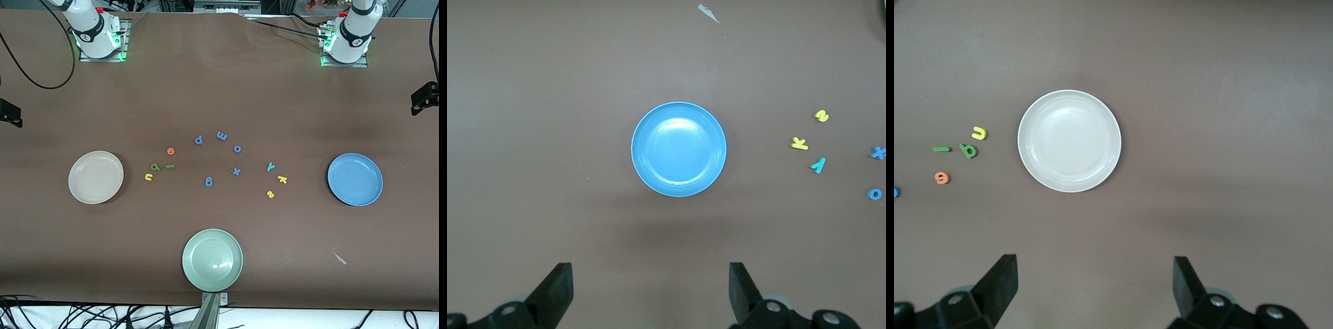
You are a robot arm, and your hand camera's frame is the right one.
Does the beige plate at 1070,140 lie left or right of the jaws? -> left
End effector frame, image vertical: up or down toward the beige plate at 1070,140? -> up
Where along the depth axis is the beige plate at 1070,140, counting from the camera? -> about 53.1 cm
